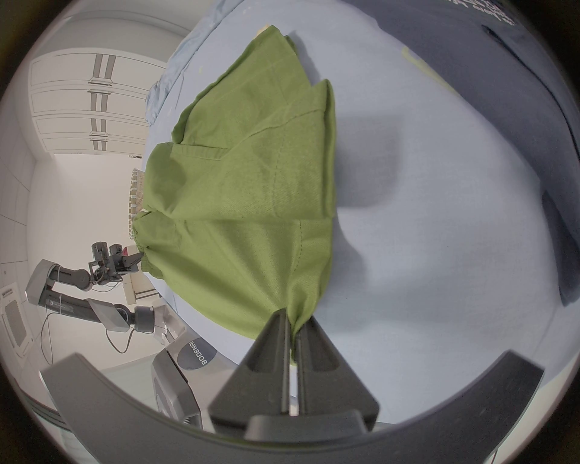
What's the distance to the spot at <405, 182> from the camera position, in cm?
6.1 cm

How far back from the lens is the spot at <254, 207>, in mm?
70 mm

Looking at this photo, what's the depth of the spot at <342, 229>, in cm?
8.0 cm

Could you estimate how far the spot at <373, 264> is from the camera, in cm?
7.1 cm

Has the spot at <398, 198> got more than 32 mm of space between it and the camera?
yes

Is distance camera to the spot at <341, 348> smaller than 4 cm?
no

